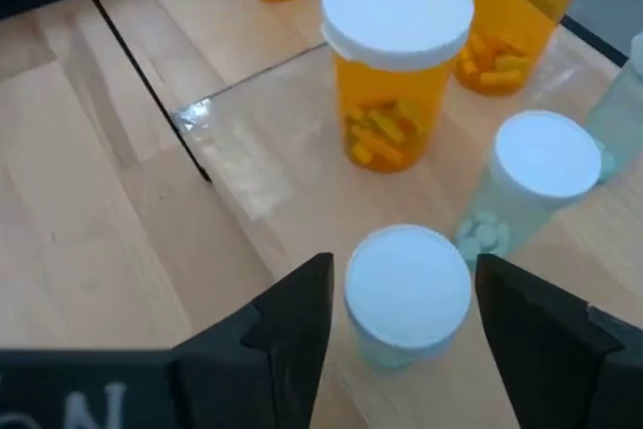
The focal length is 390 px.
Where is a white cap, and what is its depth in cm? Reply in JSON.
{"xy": [399, 32], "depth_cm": 10.8}
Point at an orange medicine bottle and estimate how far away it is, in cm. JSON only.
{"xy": [518, 16], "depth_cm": 15.1}
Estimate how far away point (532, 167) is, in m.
0.094
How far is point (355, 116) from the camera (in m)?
0.144
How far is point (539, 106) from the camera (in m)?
0.184
